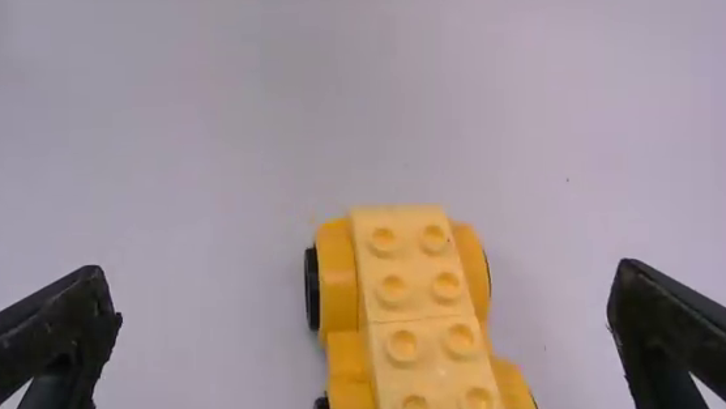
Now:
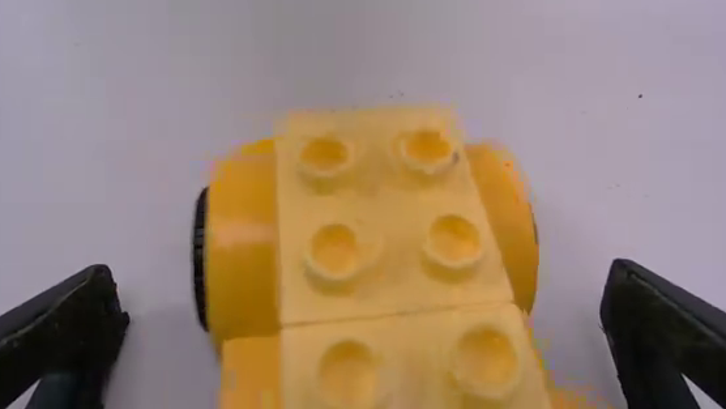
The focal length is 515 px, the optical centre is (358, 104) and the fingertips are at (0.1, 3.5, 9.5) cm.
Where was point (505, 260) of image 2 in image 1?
[471, 295]
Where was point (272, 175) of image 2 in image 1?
[351, 244]
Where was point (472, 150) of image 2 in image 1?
[457, 232]
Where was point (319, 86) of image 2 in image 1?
[358, 170]
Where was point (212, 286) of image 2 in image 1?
[323, 304]
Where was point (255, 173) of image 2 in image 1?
[341, 242]
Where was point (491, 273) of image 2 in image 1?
[464, 301]
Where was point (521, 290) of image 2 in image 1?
[479, 308]
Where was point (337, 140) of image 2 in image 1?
[388, 229]
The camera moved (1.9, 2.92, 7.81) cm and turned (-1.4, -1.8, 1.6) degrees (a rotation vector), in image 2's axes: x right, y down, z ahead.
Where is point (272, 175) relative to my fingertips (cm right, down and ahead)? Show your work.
Same point in image 1: (351, 244)
Lens distortion: small
With the camera's turn undone = (351, 244) rotated by (1.4, 1.8, -1.6) degrees = (371, 231)
Shift in x = 371 - 272 = 99 px
Pixels from centre = 371 - 358 = 13 px
Depth = (focal length × move right - pixels from centre × move ahead) / shift = (515 × 1.9 - 13 × 7.81) / 99 = (978.5 - 101.53) / 99 = 876.97 / 99 = 8.9 cm
Right of the camera = (x - centre x) × depth / focal length = (272 - 358) × 8.9 / 515 = -1.5 cm
Down from the camera = (y - centre y) × depth / focal length = (175 - 104) × 8.9 / 515 = 1.2 cm
From the fingertips = (right, down, depth) - fingertips = (-1.5, 1.2, 8.9) - (0.1, 3.5, 9.5) = (-1.6, -2.3, -0.6) cm
If I closed now, would that point be between the fingertips? no
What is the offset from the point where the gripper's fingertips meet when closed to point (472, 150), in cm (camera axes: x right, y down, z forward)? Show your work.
Same point in image 1: (457, 232)
Lens distortion: small
With the camera's turn undone = (457, 232) rotated by (1.4, 1.8, -1.6) degrees = (477, 216)
Shift in y = 216 - 150 = 66 px
Pixels from centre = 216 - 104 = 112 px
Depth = (focal length × move down - pixels from centre × move ahead) / shift = (515 × 2.92 - 112 × 7.81) / 66 = (1503.8 - 874.72) / 66 = 629.08 / 66 = 9.5 cm
Right of the camera = (x - centre x) × depth / focal length = (472 - 358) × 9.5 / 515 = 2.1 cm
Down from the camera = (y - centre y) × depth / focal length = (150 - 104) × 9.5 / 515 = 0.8 cm
From the fingertips = (right, down, depth) - fingertips = (2.1, 0.8, 9.5) - (0.1, 3.5, 9.5) = (2.0, -2.7, 0.0) cm
If I closed now, would that point be between the fingertips? no
